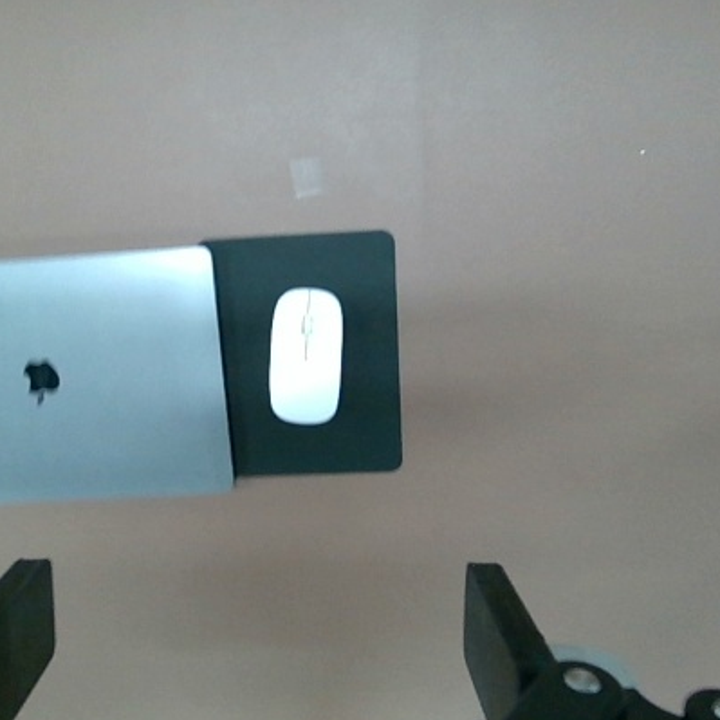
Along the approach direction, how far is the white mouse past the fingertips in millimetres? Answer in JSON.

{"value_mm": 413}

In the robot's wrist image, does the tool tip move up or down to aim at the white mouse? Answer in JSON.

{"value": "up"}

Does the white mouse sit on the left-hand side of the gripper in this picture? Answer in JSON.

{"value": false}

